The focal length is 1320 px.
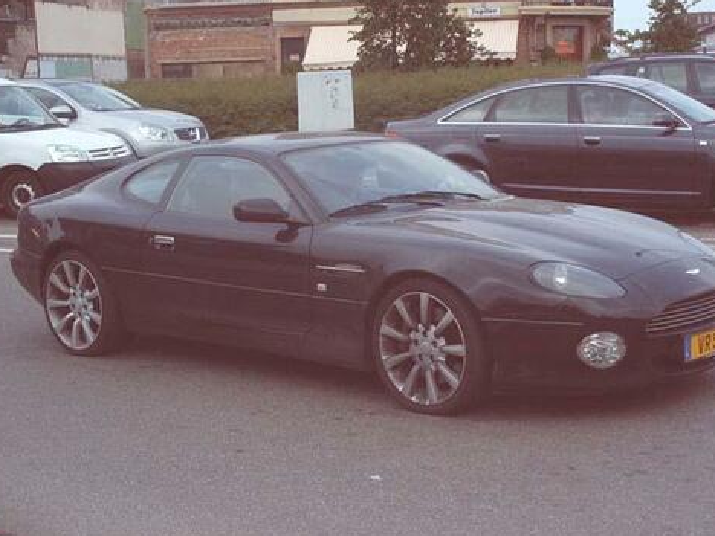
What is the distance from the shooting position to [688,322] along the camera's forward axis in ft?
20.9

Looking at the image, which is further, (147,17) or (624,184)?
(147,17)

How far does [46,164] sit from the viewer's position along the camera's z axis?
16016 millimetres

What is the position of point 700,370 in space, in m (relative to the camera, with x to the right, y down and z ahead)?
(1.70, 0.51, 6.50)

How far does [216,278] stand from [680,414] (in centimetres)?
263

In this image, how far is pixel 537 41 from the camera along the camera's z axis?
4850 cm

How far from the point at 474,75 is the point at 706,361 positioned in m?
18.0

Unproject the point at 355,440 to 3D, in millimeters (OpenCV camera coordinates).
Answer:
(-11, 802, 6144)

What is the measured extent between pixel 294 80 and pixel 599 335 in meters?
19.8

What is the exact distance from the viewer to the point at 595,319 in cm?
609

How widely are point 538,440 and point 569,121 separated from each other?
26.2ft

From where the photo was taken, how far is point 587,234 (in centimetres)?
668

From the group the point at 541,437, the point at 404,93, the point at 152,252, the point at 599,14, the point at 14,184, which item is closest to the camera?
the point at 541,437

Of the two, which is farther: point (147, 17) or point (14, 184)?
point (147, 17)

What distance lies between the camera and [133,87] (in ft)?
88.1

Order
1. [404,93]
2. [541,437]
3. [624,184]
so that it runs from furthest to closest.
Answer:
1. [404,93]
2. [624,184]
3. [541,437]

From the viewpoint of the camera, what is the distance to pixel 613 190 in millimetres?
13229

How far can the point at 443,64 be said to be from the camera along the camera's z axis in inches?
1107

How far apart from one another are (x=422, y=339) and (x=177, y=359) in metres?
2.20

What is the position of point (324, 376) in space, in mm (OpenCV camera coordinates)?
(-185, 612, 7474)

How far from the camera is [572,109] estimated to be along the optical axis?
533 inches

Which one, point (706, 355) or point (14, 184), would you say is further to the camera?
point (14, 184)

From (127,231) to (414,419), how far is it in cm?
236
